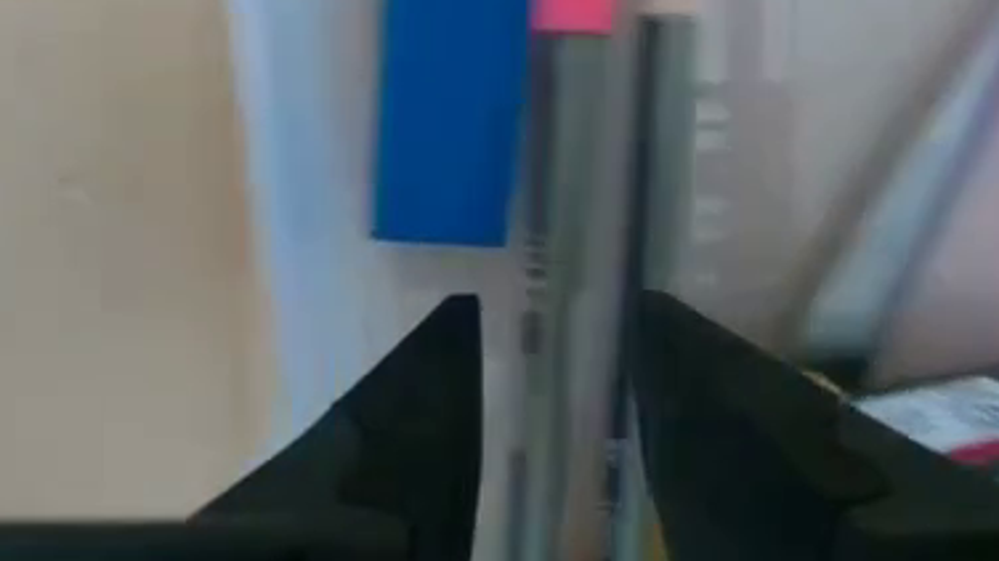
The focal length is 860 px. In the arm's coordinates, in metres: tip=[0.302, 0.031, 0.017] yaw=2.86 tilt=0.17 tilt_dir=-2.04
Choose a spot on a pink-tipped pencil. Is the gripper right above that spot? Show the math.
Pink-tipped pencil: pixel (569, 115)
Where the gripper would land: (553, 309)
Gap right in the picture ~ 0.001 m
Gap up in the picture ~ 0.027 m
Picture right, in the arm's axes = (cos(yaw), sin(yaw)) = (cos(2.86), sin(2.86)) = (-0.961, 0.278)
Picture up, in the arm's axes = (-sin(yaw), cos(yaw)) = (-0.278, -0.961)
Move = gap right * picture right + gap up * picture up = 0.001 * (-0.961, 0.278) + 0.027 * (-0.278, -0.961) = (-0.008, -0.026) m
New position = tip + move = (0.302, 0.031) + (-0.008, -0.026) = (0.294, 0.005) m
Length of the move = sqrt((-0.008)**2 + (-0.026)**2) = 0.027 m
Lined up (within 0.02 m)? 0.027 >= 0.02, so no
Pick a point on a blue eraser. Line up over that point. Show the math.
Blue eraser: pixel (450, 62)
Where the gripper would land: (553, 309)
Gap right in the picture ~ -0.015 m
Gap up in the picture ~ 0.034 m
Picture right, in the arm's axes = (cos(yaw), sin(yaw)) = (cos(2.86), sin(2.86)) = (-0.961, 0.278)
Picture up, in the arm's axes = (-sin(yaw), cos(yaw)) = (-0.278, -0.961)
Move = gap right * picture right + gap up * picture up = -0.015 * (-0.961, 0.278) + 0.034 * (-0.278, -0.961) = (0.005, -0.037) m
New position = tip + move = (0.302, 0.031) + (0.005, -0.037) = (0.307, -0.006) m
Length of the move = sqrt(0.005**2 + (-0.037)**2) = 0.037 m
Lined up before moving (within 0.02 m)? 0.037 >= 0.02, so no
